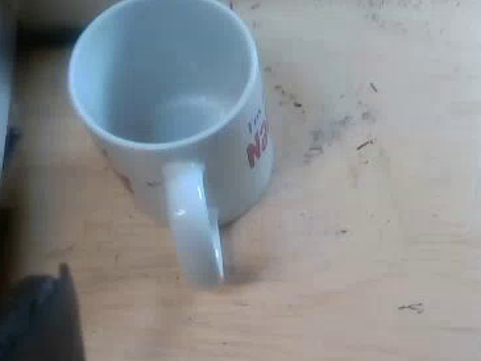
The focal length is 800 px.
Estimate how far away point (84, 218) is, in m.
0.425
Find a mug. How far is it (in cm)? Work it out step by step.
Pixel: (166, 94)
Edge pixels: (116, 2), (252, 206)
Apparent size = √((252 - 116)² + (206 - 2)²) = 245 px
Real size ≈ 12.3 cm
Distance = focal length × real size / apparent size = 800 × 12.3 / 245 = 40.2 cm
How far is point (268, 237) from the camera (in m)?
0.419
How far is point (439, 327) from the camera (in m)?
0.397
